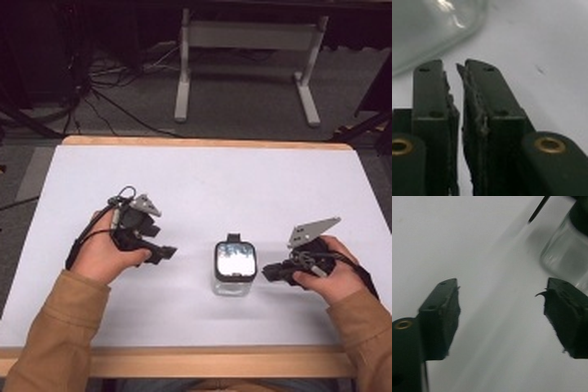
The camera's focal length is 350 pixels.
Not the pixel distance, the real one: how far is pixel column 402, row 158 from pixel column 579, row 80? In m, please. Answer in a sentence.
In the real scene, pixel column 402, row 158 and pixel column 579, row 80 are separated by 0.103 meters, point to point.
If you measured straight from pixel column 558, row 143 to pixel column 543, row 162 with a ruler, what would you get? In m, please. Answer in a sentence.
The real-world distance between pixel column 558, row 143 and pixel column 543, row 162 is approximately 0.007 meters.
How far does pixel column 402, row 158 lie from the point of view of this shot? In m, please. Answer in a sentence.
In camera coordinates, pixel column 402, row 158 has a depth of 0.062 meters.
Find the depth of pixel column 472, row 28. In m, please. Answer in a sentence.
The photo places pixel column 472, row 28 at a depth of 0.155 meters.
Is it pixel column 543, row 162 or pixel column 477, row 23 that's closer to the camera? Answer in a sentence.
Out of pixel column 543, row 162 and pixel column 477, row 23, closest to the camera is pixel column 543, row 162.
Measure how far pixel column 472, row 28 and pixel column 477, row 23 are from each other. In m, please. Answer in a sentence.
Taking depth into account, pixel column 472, row 28 and pixel column 477, row 23 are 0.003 meters apart.
